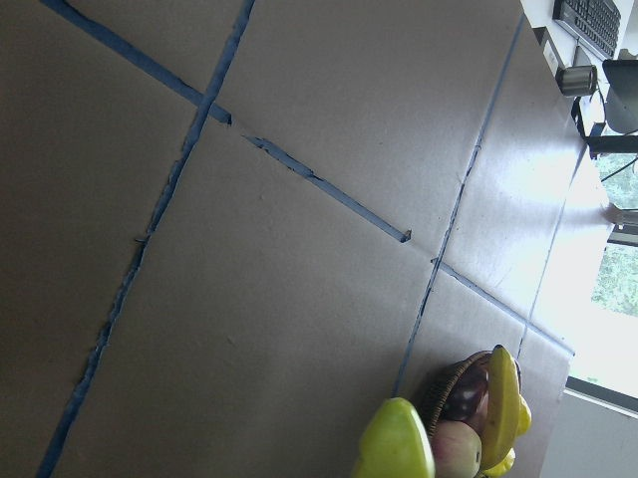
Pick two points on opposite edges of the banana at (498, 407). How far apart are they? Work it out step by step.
True size ≈ 4.2 cm
Endpoints: (488, 406), (518, 410)
Apparent size = √((518 − 488)² + (410 − 406)²) = 30 px
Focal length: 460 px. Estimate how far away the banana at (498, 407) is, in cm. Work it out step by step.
Depth = focal length × true size / apparent size = 460 × 4.2 / 30 = 64.4 cm
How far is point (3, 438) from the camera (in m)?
0.284
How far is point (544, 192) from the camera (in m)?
0.861
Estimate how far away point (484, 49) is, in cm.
62.0
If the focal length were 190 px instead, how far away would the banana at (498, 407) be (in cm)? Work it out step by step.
Depth = focal length × true size / apparent size = 190 × 4.2 / 30 = 26.6 cm
